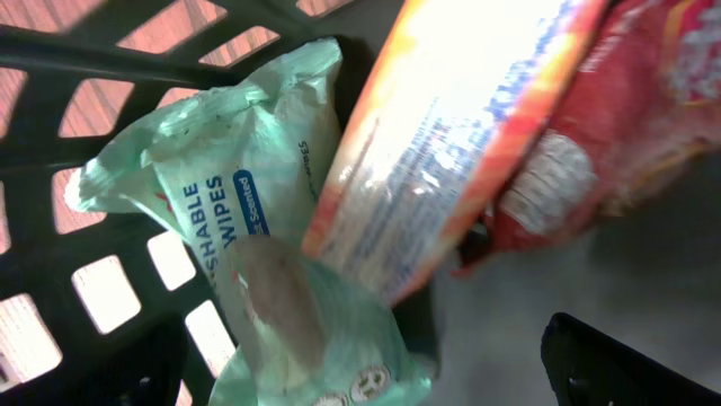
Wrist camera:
After turning the picture upside down, would the orange packet at (452, 134) end up nearer the top edge than the green wipes pack at (270, 236)?
=> No.
For a vector drawn from the green wipes pack at (270, 236) to the orange packet at (452, 134) in image coordinates, does its horizontal component point right or left?
=> Right.
Printing this photo line by line beginning at the top, would the orange packet at (452, 134) start printing later than the green wipes pack at (270, 236)?
=> No.
If the orange packet at (452, 134) is going to bump into the green wipes pack at (270, 236) by moving sideways, it has to move which way in the picture, right or left?
=> Left.
